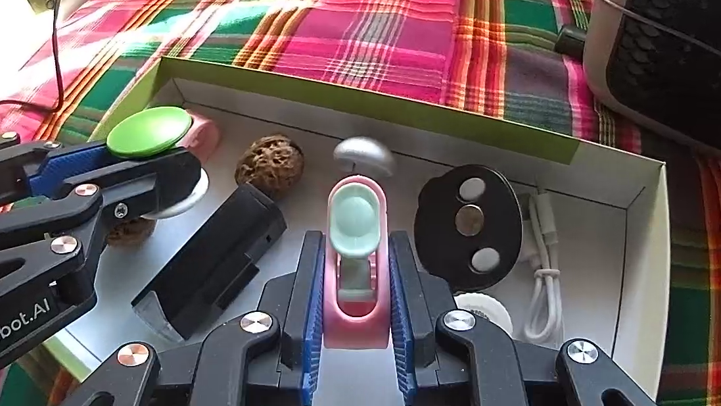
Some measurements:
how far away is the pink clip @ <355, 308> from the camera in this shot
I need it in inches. 4.0 inches
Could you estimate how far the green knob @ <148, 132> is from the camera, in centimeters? 13.1 centimeters
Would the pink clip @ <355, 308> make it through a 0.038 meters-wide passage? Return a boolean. true
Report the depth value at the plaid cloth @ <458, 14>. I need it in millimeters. 247 millimeters
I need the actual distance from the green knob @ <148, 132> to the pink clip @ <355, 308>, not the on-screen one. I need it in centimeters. 9.2 centimeters
